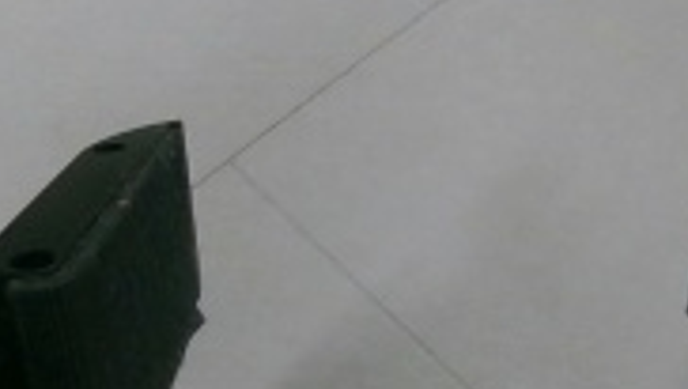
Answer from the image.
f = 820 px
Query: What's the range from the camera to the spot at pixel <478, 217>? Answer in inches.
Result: The depth is 6.0 inches.
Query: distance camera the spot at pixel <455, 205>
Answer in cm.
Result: 15.5 centimeters from the camera.
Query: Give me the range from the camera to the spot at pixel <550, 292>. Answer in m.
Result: Around 0.145 meters.
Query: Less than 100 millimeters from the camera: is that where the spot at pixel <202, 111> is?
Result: Nope
